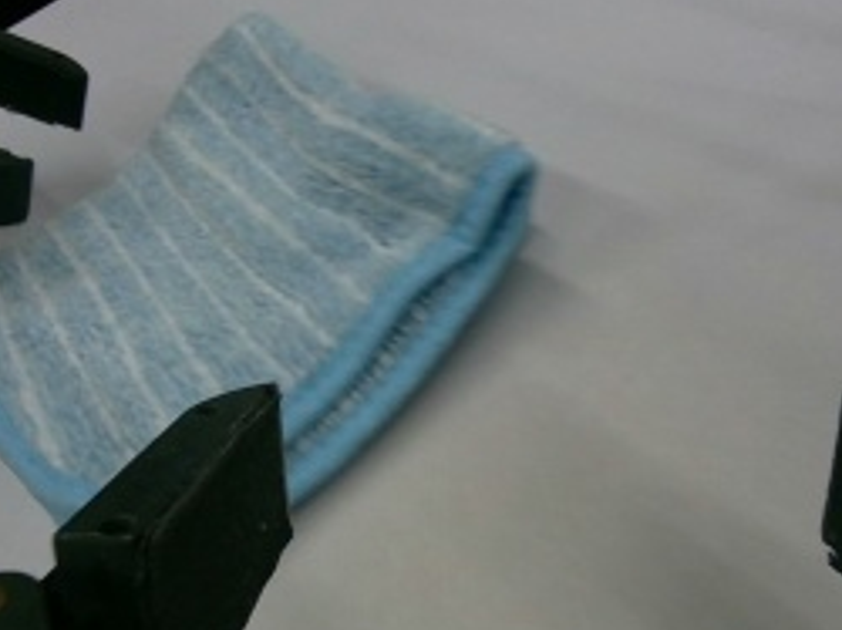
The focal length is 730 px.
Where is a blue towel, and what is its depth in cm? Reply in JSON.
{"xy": [284, 254], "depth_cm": 22.9}
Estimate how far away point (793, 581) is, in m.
0.140
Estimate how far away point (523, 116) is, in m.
0.246
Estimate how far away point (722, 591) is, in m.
0.142
